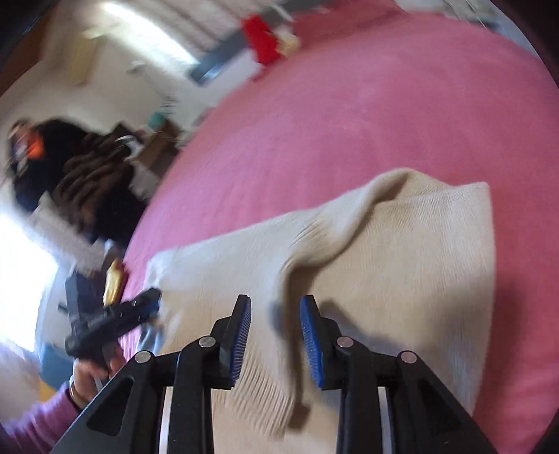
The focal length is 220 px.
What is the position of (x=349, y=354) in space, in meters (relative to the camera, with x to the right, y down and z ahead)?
(0.026, 0.045, 0.065)

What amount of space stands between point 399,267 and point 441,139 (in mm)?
146

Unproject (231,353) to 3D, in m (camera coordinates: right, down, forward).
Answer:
(-0.018, 0.047, 0.069)

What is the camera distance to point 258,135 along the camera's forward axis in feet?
1.407

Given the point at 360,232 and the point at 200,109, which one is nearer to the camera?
the point at 360,232

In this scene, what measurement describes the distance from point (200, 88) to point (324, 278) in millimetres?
2038

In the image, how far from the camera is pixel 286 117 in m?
0.400

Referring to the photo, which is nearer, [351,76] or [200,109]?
[351,76]

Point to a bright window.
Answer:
(16,286)

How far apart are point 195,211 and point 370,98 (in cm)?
37.9

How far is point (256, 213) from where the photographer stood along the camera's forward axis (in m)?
0.269

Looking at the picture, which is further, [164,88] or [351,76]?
[164,88]

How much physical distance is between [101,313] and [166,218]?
372mm

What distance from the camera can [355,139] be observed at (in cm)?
23.3

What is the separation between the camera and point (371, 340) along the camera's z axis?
105 millimetres

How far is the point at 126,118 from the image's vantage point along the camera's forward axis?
185.4cm

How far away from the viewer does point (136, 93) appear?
1595 mm

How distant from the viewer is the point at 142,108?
1.766 m
